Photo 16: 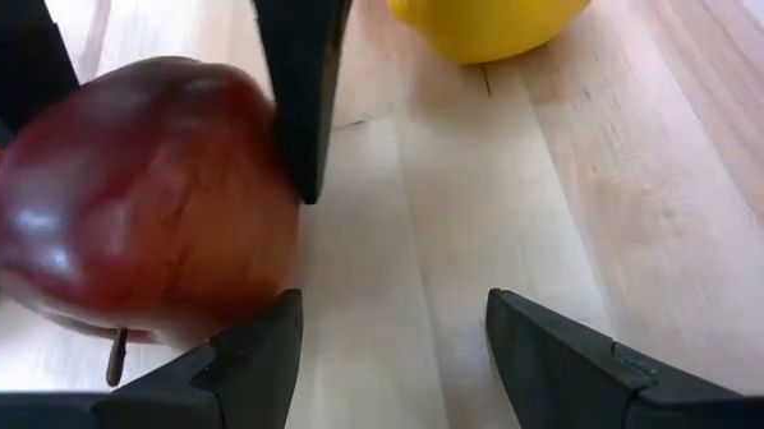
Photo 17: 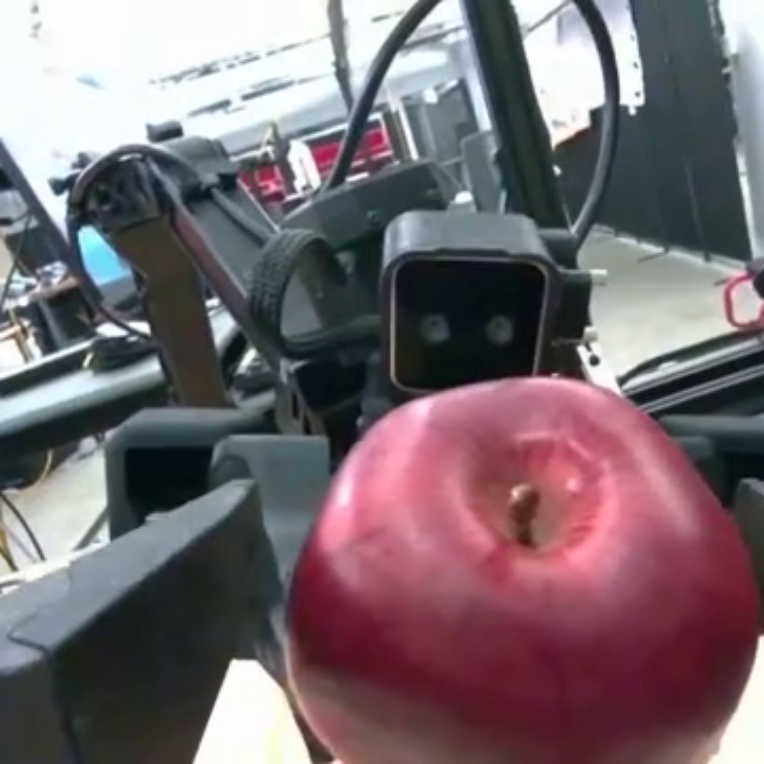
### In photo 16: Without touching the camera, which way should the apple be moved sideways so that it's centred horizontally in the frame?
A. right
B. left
A

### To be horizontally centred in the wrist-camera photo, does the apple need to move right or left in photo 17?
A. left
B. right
A

